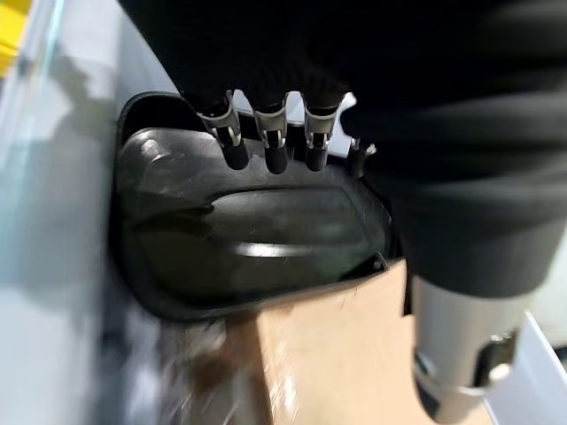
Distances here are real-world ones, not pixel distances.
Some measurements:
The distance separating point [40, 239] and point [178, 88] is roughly 114 mm.
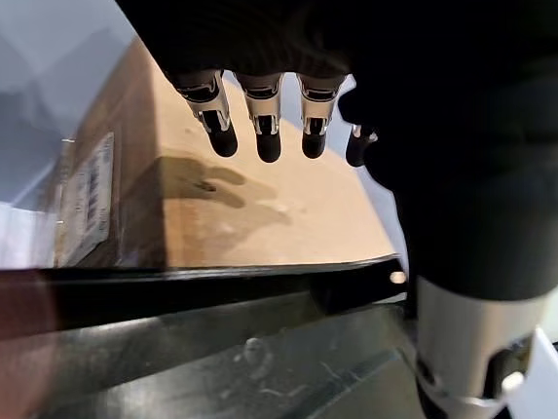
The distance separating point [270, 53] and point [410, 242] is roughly 57 mm.
